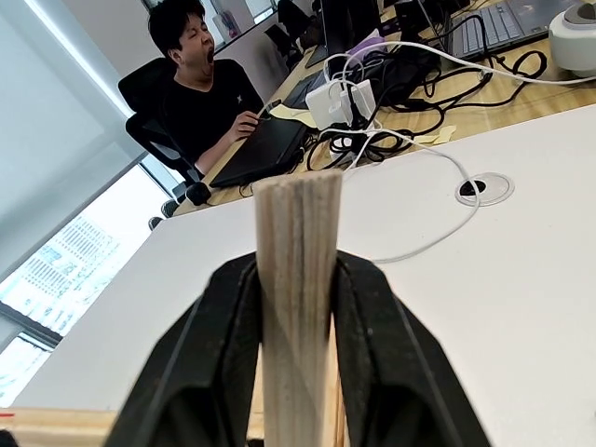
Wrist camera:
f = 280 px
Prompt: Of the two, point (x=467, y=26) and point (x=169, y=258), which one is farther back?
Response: point (x=467, y=26)

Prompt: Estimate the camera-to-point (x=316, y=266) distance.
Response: approximately 79 millimetres

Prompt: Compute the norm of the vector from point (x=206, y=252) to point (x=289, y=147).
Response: approximately 327 millimetres

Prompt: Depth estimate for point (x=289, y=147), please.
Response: approximately 686 millimetres

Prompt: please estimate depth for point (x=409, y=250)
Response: approximately 326 millimetres

